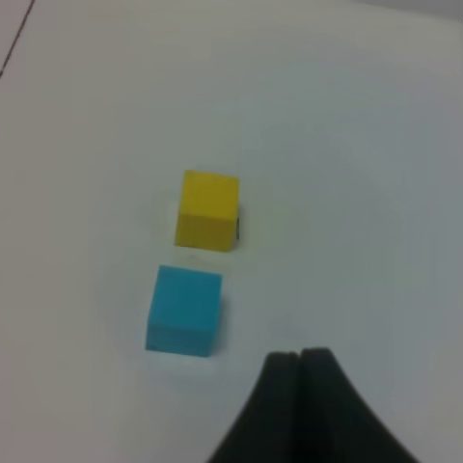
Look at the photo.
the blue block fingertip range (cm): 24
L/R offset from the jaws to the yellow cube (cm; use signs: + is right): -4
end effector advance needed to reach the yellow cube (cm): 29
